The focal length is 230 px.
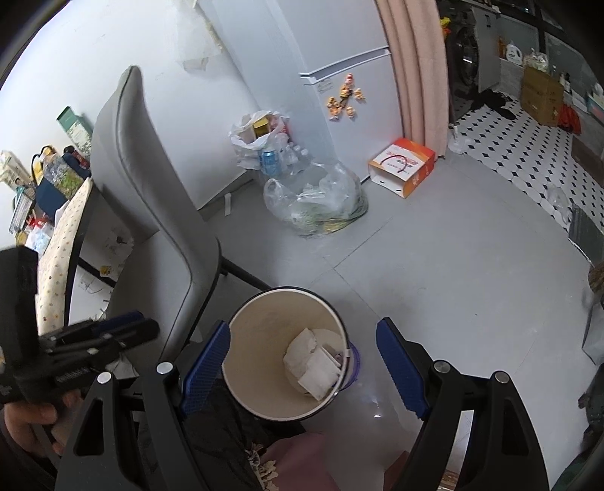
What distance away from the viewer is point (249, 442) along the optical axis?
29.2 centimetres

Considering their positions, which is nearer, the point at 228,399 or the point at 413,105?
the point at 228,399

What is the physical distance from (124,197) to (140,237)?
162mm

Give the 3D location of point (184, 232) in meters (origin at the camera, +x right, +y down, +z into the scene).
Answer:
(-0.237, -0.053, 0.425)

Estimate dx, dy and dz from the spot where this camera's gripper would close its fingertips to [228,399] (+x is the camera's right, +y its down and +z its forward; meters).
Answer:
(-0.129, 0.209, 0.210)

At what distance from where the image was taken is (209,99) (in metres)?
0.875

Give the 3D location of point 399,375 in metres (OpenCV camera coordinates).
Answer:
(0.041, 0.049, 0.083)

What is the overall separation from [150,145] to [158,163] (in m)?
0.041

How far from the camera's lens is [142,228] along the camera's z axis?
0.635 meters

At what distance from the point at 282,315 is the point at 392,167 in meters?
0.766

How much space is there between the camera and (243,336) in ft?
1.477

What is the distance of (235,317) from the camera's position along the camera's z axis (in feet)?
1.385

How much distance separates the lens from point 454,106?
1.016 m

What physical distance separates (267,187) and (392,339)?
2.751 feet

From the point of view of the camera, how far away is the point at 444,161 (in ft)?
3.073

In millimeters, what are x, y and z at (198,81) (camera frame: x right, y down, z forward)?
(-491, -842, 779)

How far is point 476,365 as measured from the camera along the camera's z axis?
0.522m

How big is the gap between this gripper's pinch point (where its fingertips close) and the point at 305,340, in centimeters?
48.5

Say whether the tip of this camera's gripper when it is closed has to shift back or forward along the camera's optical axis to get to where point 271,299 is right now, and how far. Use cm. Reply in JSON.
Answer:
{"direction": "forward", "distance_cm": 31.1}

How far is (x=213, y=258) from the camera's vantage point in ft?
1.776

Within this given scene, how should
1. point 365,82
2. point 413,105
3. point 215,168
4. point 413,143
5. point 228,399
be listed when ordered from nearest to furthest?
point 228,399 < point 365,82 < point 413,105 < point 413,143 < point 215,168

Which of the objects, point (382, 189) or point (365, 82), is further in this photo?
point (382, 189)

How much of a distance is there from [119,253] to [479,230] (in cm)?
178.2

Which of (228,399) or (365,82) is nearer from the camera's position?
(228,399)

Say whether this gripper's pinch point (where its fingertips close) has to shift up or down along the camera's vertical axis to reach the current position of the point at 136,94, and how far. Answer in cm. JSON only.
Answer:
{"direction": "up", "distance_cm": 32.8}

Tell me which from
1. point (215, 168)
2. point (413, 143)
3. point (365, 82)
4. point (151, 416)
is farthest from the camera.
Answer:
point (215, 168)

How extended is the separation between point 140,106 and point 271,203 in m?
0.622
